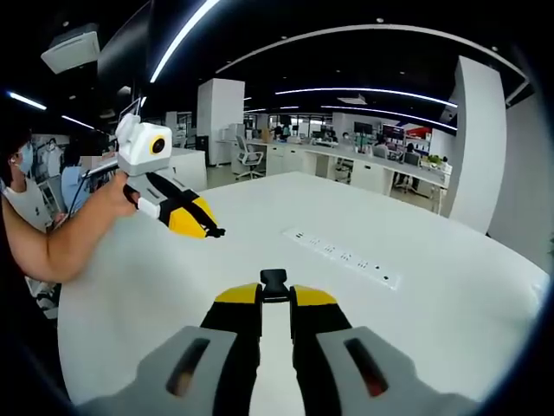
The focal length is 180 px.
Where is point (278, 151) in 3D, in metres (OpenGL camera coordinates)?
(0.048, 0.904, -2.925)

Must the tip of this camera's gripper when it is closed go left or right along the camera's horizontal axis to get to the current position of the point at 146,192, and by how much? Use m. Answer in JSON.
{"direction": "left", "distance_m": 0.177}

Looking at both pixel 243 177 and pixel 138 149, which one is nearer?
pixel 138 149

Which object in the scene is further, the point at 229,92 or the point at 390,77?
the point at 229,92

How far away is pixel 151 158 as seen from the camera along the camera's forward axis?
20.1 centimetres

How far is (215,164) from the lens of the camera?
15.135ft

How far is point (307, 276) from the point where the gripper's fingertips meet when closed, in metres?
0.20

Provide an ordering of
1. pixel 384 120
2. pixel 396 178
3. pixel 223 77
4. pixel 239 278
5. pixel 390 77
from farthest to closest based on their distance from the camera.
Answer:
pixel 384 120 > pixel 223 77 > pixel 396 178 > pixel 390 77 > pixel 239 278

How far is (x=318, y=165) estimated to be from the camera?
303.5cm

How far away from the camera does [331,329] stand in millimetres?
60

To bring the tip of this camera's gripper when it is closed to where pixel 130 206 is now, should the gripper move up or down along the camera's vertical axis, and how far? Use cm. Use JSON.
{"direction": "up", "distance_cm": 5.4}

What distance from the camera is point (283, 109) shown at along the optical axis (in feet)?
15.23

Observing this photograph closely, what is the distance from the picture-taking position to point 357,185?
81.65 inches

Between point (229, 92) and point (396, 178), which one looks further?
point (229, 92)

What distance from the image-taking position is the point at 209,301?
0.25 m

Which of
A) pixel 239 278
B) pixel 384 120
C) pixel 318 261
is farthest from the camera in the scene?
pixel 384 120

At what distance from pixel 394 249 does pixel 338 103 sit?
5.38 m

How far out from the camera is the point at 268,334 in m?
0.20

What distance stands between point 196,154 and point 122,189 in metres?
1.96

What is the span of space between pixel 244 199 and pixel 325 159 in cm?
272.2

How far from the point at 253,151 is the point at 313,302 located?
3.51 metres

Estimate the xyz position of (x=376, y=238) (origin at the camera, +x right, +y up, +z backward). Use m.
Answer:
(0.266, -0.087, -0.422)

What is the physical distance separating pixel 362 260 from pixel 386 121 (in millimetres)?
5984

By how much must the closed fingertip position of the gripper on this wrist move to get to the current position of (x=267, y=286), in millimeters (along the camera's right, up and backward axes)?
(-17, -3, 5)

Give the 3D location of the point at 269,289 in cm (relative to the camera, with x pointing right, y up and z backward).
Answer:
(-0.4, -6.0, -11.9)

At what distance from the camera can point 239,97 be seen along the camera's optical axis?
4368 mm

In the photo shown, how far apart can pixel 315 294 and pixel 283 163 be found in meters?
2.90
